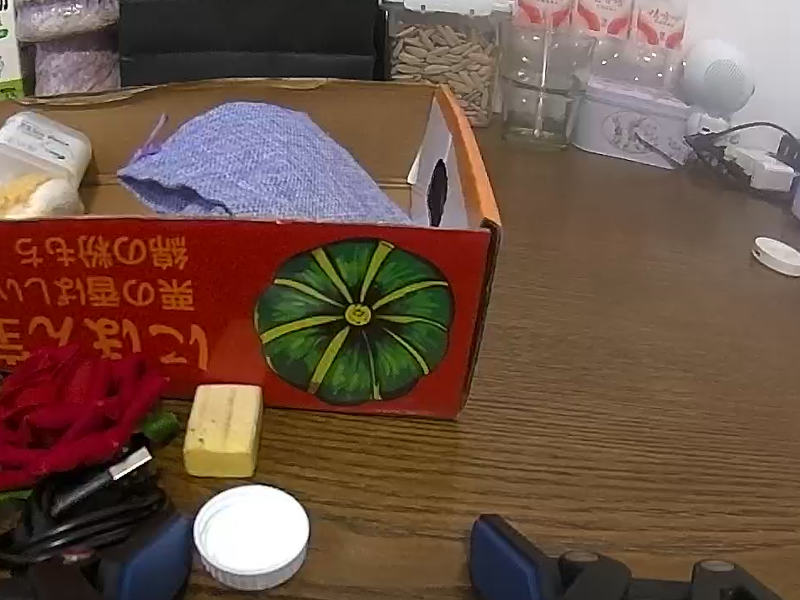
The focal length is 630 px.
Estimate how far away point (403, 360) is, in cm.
20.0
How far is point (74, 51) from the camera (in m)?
0.568
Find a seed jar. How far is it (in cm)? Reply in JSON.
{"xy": [447, 53], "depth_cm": 51.9}
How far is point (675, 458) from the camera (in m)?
0.202
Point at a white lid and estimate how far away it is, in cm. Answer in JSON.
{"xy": [251, 536], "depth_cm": 16.4}
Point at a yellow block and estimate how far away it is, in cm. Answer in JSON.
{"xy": [223, 416], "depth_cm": 19.7}
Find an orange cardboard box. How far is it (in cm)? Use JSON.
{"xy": [129, 291], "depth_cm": 19.2}
